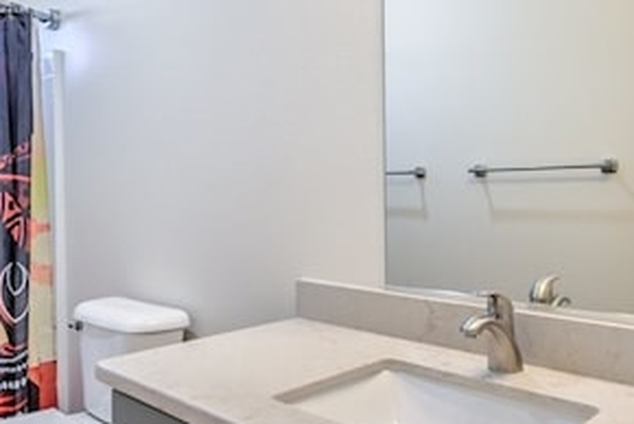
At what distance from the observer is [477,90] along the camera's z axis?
4.35ft

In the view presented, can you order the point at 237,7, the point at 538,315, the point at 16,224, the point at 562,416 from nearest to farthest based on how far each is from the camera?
the point at 562,416, the point at 538,315, the point at 237,7, the point at 16,224

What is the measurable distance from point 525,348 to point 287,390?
0.45 metres

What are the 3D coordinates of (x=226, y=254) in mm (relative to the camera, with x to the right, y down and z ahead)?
(-261, 121, 1821)

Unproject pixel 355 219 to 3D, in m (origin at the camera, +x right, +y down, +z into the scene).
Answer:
(0.09, 0.02, 1.48)

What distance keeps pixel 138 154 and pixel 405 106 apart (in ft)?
3.68

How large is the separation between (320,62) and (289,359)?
73 centimetres

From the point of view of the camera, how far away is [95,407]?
2.05 metres

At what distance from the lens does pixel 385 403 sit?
3.85ft

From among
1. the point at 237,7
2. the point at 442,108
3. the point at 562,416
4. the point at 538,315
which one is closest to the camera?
the point at 562,416

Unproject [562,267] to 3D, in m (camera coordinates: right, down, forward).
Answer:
(0.47, 0.10, 1.17)

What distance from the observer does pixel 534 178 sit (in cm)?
124

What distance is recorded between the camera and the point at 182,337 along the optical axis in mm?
1933

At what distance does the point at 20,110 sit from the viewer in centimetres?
240

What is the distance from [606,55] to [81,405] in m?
2.19

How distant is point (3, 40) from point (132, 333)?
4.27 ft

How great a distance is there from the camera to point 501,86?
1290 mm

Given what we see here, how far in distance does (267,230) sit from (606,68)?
3.04ft

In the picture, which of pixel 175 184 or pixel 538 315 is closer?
pixel 538 315

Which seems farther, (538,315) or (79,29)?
(79,29)

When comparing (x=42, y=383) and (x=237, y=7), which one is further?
(x=42, y=383)

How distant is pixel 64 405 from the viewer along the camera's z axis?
2516mm

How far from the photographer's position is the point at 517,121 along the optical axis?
1.27m
